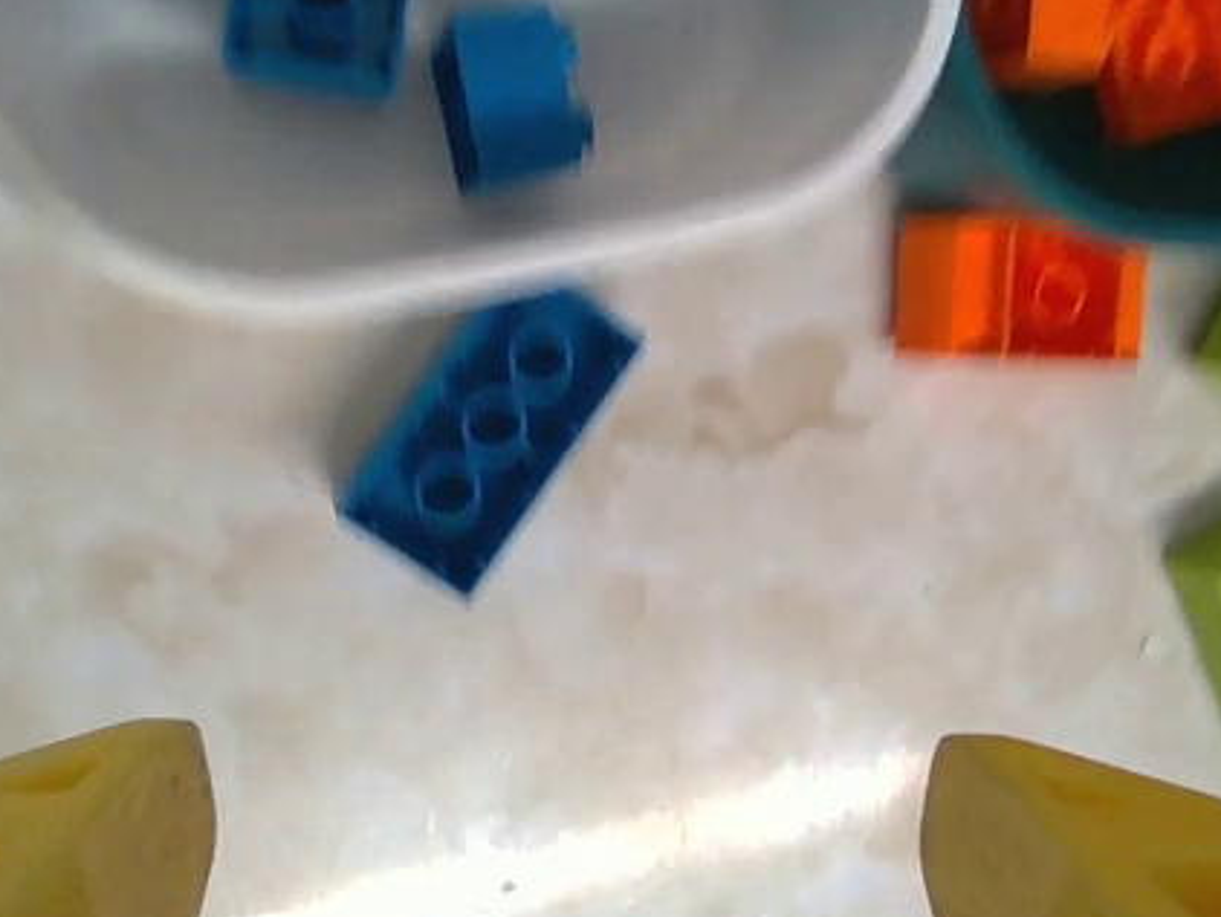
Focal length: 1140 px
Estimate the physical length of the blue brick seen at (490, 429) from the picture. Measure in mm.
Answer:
about 62 millimetres
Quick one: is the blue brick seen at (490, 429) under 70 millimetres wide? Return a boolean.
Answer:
true
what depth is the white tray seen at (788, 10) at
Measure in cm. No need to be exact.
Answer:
about 23 centimetres
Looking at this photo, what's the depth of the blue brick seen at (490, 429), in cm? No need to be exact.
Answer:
about 23 centimetres
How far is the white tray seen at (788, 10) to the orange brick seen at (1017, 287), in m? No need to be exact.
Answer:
about 0.08 metres
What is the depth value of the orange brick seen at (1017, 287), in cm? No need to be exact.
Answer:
about 26 centimetres
